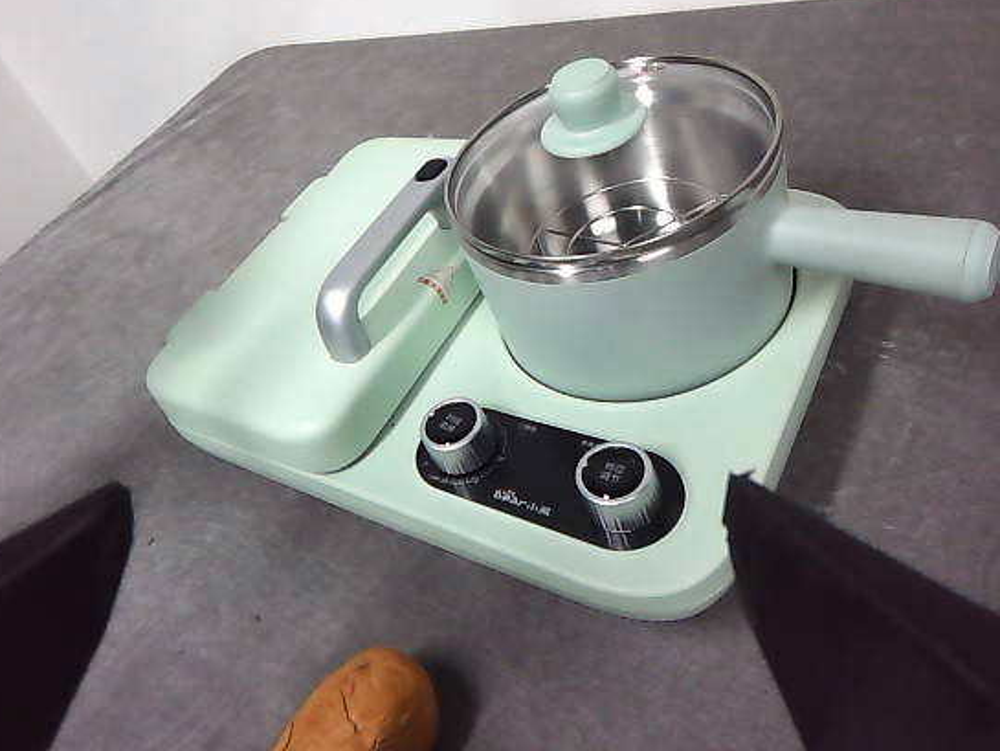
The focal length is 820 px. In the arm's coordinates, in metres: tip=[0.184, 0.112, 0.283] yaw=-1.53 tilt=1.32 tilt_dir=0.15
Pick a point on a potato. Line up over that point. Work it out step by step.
Potato: pixel (373, 704)
Where the gripper would land: below the picture
Gap right in the picture ≈ -0.111 m
Gap up in the picture ≈ 0.095 m
Picture right, in the arm's axes = (cos(yaw), sin(yaw)) = (cos(-1.53), sin(-1.53)) = (0.041, -0.999)
Picture up, in the arm's axes = (-sin(yaw), cos(yaw)) = (0.999, 0.041)
Move = gap right × picture right + gap up × picture up = -0.111 × (0.041, -0.999) + 0.095 × (0.999, 0.041) = (0.090, 0.115) m
Goal = tip + move = (0.184, 0.112) + (0.090, 0.115) = (0.274, 0.227) m
Length of the move = √(0.090² + 0.115²) = 0.146 m
Lined up before the move (within 0.02 m)? 0.146 ≥ 0.02, so no
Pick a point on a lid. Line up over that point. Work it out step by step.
Lid: pixel (622, 164)
Where the gripper would land: below the picture
Gap right in the picture ≈ 0.054 m
Gap up in the picture ≈ 0.297 m
Picture right, in the arm's axes = (cos(yaw), sin(yaw)) = (cos(-1.53), sin(-1.53)) = (0.041, -0.999)
Picture up, in the arm's axes = (-sin(yaw), cos(yaw)) = (0.999, 0.041)
Move = gap right × picture right + gap up × picture up = 0.054 × (0.041, -0.999) + 0.297 × (0.999, 0.041) = (0.299, -0.042) m
Goal = tip + move = (0.184, 0.112) + (0.299, -0.042) = (0.483, 0.070) m
Length of the move = √(0.299² + (-0.042)²) = 0.302 m
Lined up before the move (within 0.02 m)? 0.302 ≥ 0.02, so no
